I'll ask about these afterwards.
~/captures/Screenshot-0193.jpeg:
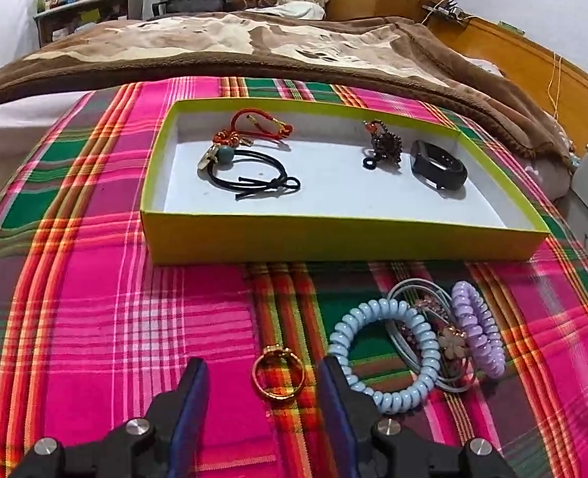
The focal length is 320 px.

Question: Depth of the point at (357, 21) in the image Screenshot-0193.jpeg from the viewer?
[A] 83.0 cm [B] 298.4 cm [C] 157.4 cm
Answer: C

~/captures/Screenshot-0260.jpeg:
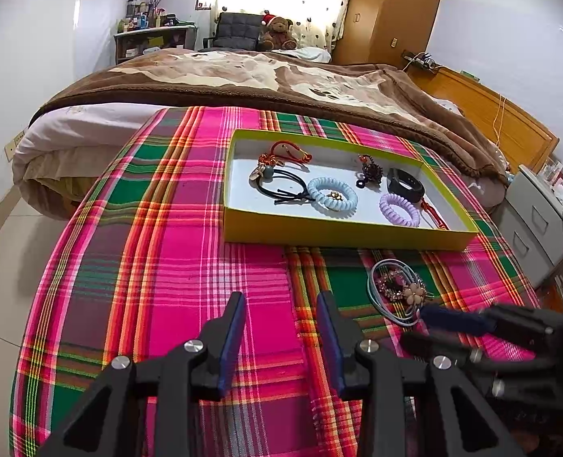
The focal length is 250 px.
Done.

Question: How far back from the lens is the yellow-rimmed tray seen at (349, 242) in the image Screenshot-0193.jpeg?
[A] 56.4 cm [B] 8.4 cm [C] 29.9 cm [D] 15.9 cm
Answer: D

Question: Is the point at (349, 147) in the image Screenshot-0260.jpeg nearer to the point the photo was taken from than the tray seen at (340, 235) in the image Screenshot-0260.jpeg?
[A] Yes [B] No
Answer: B

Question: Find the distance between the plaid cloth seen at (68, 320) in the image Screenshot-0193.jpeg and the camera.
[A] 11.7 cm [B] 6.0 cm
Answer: A

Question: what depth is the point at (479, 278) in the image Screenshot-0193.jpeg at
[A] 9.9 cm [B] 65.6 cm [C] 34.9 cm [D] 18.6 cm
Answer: D

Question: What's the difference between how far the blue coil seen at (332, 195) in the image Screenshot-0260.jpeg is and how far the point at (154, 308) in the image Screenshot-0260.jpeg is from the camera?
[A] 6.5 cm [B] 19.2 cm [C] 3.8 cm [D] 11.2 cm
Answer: D

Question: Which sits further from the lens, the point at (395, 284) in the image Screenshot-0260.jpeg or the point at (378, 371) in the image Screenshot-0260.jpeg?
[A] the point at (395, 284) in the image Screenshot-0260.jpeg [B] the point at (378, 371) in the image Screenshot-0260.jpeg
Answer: A

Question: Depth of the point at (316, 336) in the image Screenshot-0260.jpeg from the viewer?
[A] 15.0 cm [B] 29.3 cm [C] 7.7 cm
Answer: A

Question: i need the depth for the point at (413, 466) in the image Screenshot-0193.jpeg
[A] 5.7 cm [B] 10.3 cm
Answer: A

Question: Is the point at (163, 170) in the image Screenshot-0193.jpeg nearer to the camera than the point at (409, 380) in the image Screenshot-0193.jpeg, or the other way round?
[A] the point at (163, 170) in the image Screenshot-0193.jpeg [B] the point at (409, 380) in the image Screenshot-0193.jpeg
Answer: B

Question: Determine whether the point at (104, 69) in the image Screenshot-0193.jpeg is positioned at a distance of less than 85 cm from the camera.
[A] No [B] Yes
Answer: B

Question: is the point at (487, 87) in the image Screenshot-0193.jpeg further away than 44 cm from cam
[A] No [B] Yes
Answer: B

